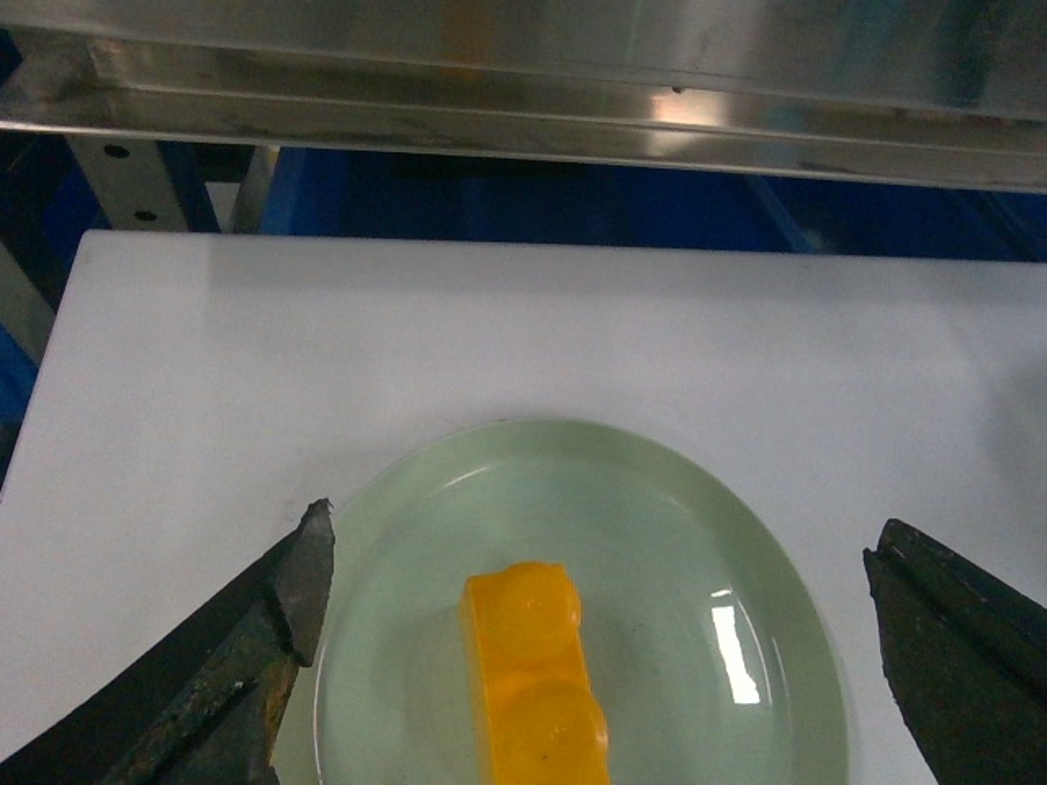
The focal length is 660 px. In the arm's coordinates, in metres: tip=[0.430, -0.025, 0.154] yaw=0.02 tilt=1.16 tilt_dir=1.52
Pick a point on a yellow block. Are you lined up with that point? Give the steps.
Yellow block: at (539, 682)
Spot straight below the gripper: (525, 686)
Gap right in the image: about 0.004 m
Gap up in the image: about 0.001 m
Image right, in the arm's axes = (cos(yaw), sin(yaw)) = (cos(0.02), sin(0.02)) = (1.000, 0.020)
Image up, in the arm's axes = (-sin(yaw), cos(yaw)) = (-0.020, 1.000)
Move = gap right * image right + gap up * image up = 0.004 * (1.000, 0.020) + 0.001 * (-0.020, 1.000) = (0.004, 0.001) m
Target = tip + move = (0.430, -0.025) + (0.004, 0.001) = (0.434, -0.024) m
Length of the move = sqrt(0.004^2 + 0.001^2) = 0.004 m
Lined up (within 0.02 m)? 0.004 < 0.02, so yes
